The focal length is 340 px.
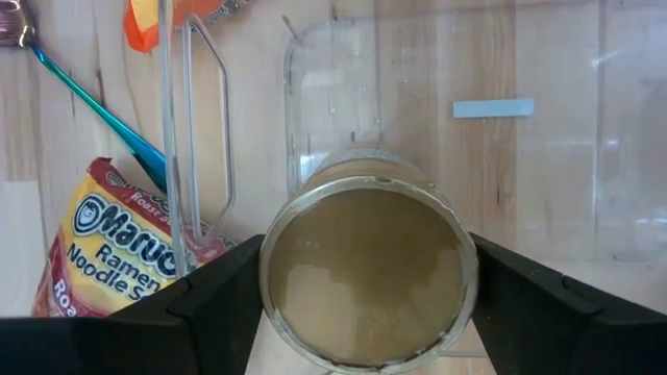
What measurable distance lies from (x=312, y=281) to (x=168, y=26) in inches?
6.56

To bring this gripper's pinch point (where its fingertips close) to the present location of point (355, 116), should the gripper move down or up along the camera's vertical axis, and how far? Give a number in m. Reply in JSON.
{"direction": "up", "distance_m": 0.064}

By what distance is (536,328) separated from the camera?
0.07m

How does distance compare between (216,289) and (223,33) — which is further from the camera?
(223,33)

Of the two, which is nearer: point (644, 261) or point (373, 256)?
point (373, 256)

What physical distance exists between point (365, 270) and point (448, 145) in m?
0.13

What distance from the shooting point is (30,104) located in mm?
221

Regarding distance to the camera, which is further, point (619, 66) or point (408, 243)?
point (619, 66)

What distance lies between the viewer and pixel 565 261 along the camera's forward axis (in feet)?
0.64

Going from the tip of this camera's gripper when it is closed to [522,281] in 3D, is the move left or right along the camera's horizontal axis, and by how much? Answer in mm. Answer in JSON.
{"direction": "right", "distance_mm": 31}

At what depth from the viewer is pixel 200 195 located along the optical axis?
0.21 meters

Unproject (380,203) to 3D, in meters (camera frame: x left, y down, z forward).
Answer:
(-0.011, 0.003, 0.085)

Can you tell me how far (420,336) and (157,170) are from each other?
0.19 meters

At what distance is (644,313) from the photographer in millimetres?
60

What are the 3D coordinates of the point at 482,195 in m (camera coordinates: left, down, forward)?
(-0.086, 0.003, 0.197)

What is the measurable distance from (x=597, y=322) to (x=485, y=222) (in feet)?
0.49

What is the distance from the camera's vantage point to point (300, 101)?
0.20m

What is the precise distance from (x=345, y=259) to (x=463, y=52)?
16.0 centimetres

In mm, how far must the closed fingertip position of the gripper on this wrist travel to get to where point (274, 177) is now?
114

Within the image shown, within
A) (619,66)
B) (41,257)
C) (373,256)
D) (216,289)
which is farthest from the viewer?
(41,257)

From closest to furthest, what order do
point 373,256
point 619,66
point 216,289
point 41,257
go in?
point 216,289, point 373,256, point 619,66, point 41,257

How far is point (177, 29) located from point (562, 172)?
244 millimetres

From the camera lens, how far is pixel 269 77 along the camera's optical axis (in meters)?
0.20

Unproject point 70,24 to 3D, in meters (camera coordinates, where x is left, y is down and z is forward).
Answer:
(0.171, -0.107, 0.215)

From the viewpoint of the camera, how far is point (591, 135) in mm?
189

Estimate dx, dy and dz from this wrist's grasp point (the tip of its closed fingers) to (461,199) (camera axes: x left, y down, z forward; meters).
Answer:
(-0.064, -0.014, 0.089)

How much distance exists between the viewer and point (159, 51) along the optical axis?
8.19 inches
